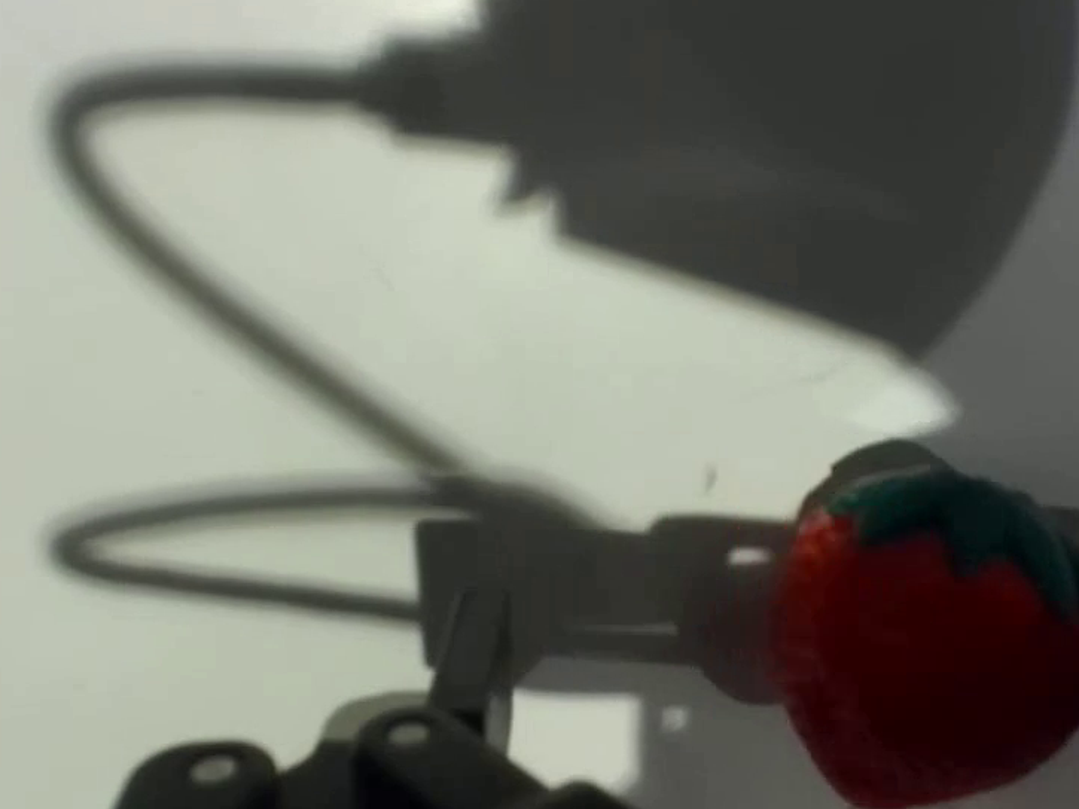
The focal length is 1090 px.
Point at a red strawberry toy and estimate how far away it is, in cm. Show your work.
Pixel: (944, 661)
Opposite edges: (898, 473), (985, 788)
Span in the image = √((985 − 898)² + (788 − 473)²) = 327 px
Physical span ≈ 4.4 cm
Distance = focal length × physical span ÷ span in the image = 1090 × 4.4 ÷ 327 = 14.7 cm
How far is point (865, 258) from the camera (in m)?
0.16
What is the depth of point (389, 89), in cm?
15.7
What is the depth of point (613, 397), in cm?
17.1
